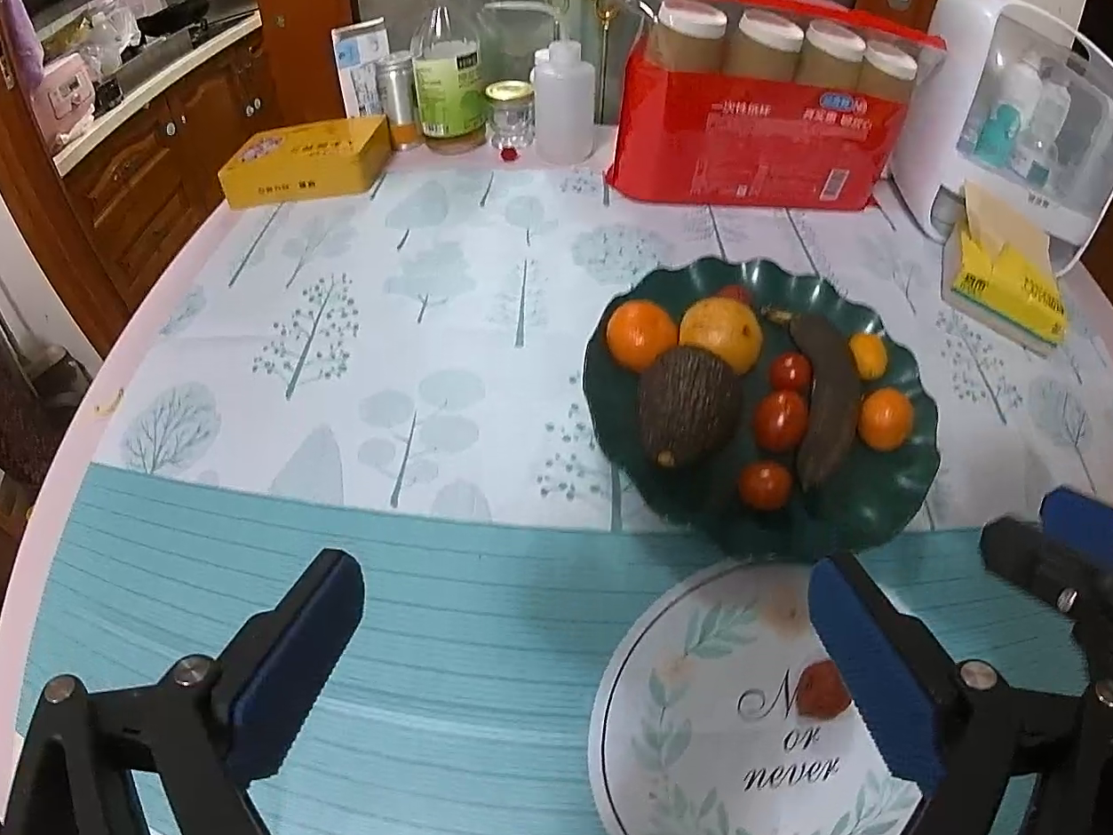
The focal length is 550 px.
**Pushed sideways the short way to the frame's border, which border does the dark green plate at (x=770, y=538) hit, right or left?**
right

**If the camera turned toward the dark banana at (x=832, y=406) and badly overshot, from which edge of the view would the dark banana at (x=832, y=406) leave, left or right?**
left

